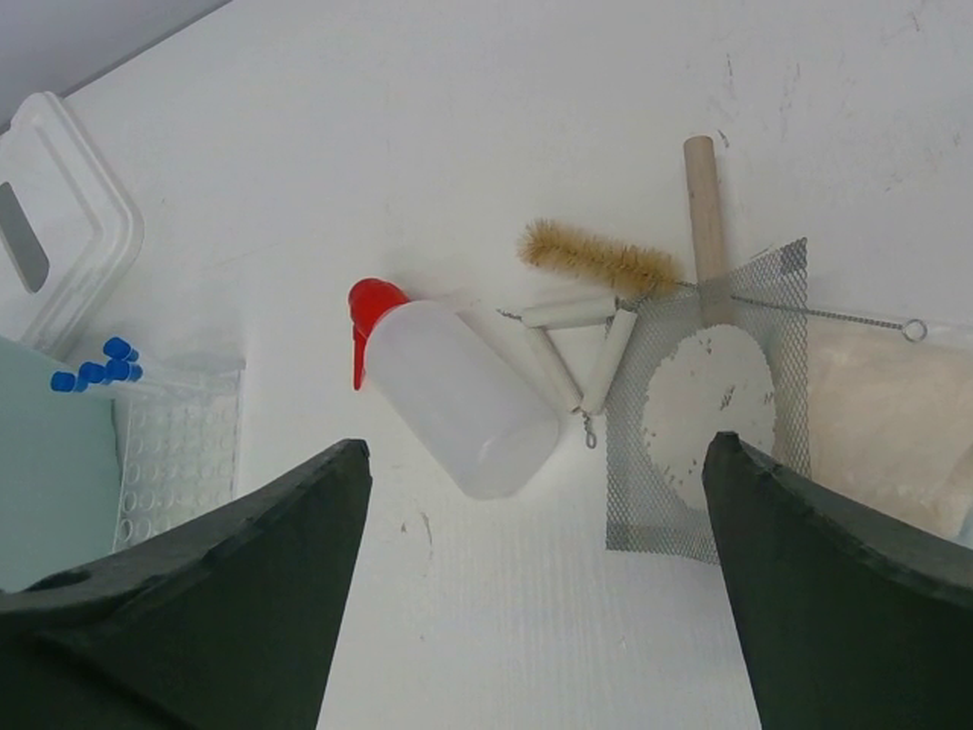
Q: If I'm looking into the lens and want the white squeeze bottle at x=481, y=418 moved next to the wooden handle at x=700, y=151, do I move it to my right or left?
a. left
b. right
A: a.
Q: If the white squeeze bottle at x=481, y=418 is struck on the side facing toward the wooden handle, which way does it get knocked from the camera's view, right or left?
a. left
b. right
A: a.
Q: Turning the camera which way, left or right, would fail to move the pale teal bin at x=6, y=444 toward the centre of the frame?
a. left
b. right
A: b.
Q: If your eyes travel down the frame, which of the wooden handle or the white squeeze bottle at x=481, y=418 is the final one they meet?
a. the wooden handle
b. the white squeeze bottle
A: b.
